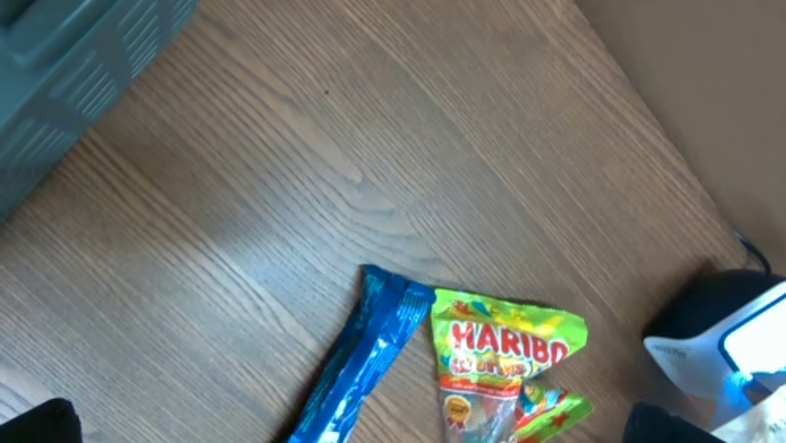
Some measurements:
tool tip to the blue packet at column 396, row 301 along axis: 26.1 cm
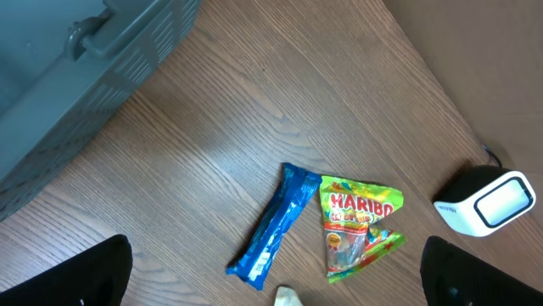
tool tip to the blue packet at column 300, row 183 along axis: 26.0 cm
